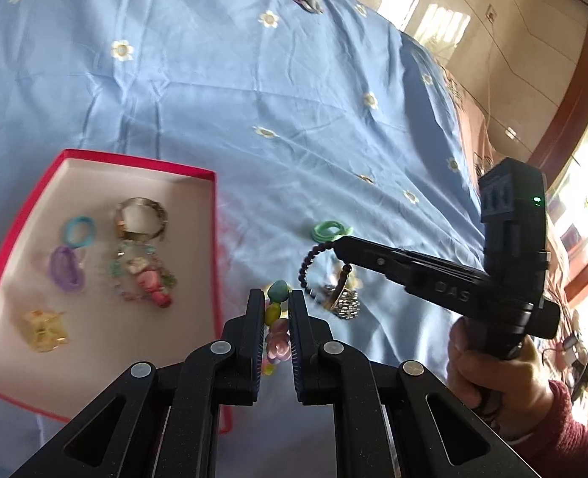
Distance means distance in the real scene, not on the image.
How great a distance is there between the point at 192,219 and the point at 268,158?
178 millimetres

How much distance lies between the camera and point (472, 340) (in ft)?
0.471

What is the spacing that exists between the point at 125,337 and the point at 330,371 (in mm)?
176

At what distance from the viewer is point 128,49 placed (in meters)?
0.301

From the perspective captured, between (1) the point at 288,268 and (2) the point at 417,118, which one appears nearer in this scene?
(1) the point at 288,268

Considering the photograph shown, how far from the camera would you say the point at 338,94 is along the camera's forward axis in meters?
0.560

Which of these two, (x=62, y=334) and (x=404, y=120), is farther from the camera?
(x=404, y=120)

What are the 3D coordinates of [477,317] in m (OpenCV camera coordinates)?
(0.100, 0.042, 0.111)

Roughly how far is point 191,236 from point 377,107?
588 mm

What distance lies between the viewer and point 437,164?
661 mm

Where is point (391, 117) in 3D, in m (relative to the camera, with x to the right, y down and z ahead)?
(0.278, -0.335, 0.641)

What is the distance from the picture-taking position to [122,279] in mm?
195

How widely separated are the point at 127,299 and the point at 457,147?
883 mm

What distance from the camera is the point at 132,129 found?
0.335 meters

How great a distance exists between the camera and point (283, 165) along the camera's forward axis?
39.7 cm

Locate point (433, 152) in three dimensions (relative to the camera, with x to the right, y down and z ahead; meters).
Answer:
(0.416, -0.250, 0.665)

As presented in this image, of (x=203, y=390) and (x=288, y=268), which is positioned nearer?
(x=203, y=390)

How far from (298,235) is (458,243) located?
0.349 meters

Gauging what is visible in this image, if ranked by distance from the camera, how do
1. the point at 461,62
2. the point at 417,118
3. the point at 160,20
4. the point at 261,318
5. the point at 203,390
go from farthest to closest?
the point at 461,62
the point at 417,118
the point at 160,20
the point at 261,318
the point at 203,390

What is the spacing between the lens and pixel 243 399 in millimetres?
66

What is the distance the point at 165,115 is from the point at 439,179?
0.707 m

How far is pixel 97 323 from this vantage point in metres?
0.160

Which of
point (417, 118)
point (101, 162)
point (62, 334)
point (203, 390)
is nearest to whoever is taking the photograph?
point (203, 390)
